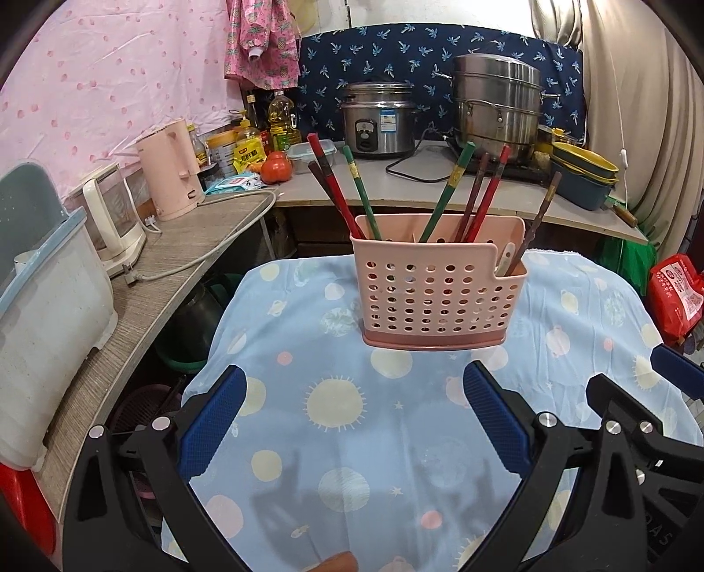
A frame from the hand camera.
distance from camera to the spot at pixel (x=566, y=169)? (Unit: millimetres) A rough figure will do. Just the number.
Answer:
503
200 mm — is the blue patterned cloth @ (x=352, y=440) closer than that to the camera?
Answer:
Nope.
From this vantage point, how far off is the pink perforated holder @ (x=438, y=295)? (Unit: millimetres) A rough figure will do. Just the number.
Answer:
261
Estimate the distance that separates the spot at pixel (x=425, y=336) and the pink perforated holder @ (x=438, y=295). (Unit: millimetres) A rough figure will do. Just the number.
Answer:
64
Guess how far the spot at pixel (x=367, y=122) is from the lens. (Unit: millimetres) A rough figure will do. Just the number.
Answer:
710
